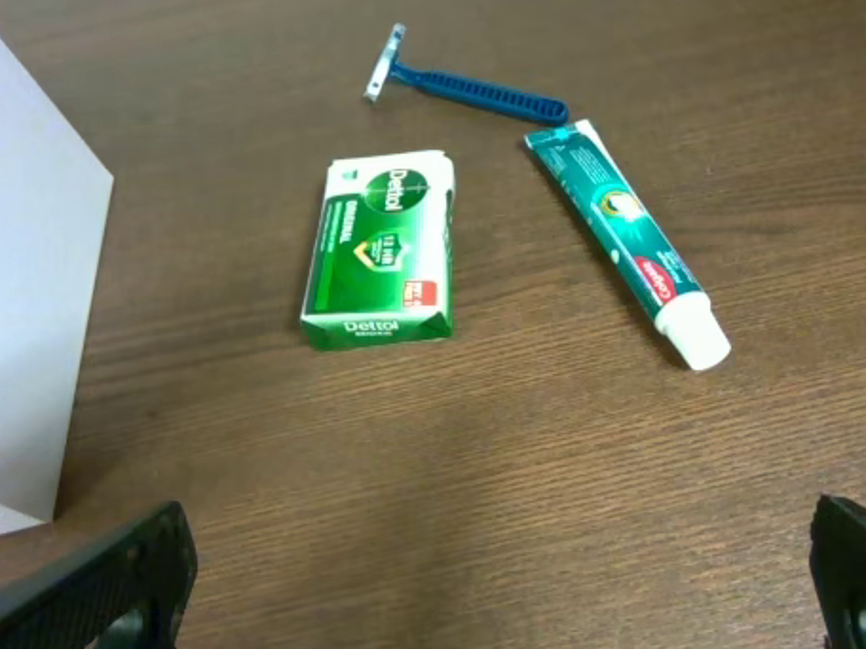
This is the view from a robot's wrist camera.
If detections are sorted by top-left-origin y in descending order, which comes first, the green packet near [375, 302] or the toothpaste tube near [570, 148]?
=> the green packet
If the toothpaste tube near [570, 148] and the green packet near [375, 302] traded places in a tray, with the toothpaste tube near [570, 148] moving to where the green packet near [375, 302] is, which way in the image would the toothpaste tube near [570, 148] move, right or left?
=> left
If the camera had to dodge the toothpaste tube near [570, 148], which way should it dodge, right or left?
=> left
